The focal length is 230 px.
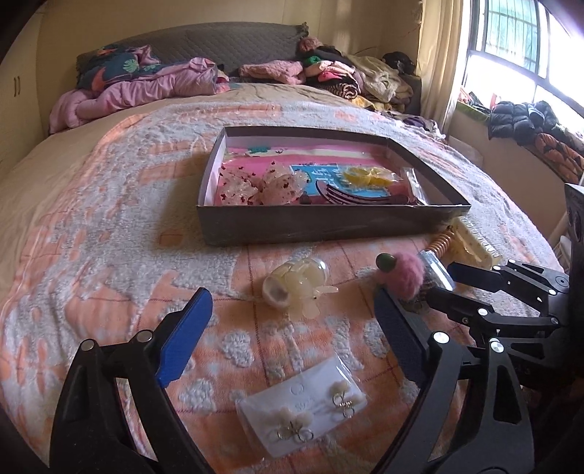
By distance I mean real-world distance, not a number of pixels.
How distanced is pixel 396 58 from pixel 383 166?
2.06 m

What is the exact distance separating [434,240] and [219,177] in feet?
0.78

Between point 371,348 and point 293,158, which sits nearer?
point 371,348

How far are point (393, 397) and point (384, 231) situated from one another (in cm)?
14.7

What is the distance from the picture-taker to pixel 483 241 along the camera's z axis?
0.17 metres

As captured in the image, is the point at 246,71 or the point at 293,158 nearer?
the point at 293,158

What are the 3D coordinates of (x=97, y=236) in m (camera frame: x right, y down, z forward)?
(-0.200, 0.004, 0.168)

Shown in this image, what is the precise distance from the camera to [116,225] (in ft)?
0.59

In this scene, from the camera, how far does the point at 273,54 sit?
147.7 cm

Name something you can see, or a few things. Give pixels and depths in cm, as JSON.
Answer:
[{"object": "bagged earring card", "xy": [303, 416], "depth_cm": 8.6}]

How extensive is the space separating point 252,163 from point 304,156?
0.274 ft

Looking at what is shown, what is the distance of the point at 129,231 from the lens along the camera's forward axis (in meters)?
0.18

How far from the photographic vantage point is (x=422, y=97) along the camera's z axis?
4.578 ft

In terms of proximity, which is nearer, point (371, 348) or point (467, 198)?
point (371, 348)

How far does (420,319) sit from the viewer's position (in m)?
0.08

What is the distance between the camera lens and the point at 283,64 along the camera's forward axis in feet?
4.35

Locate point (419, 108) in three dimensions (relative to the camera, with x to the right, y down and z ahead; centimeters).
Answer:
(108.5, -104.7, 145.7)

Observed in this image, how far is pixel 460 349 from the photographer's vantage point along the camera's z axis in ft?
0.18
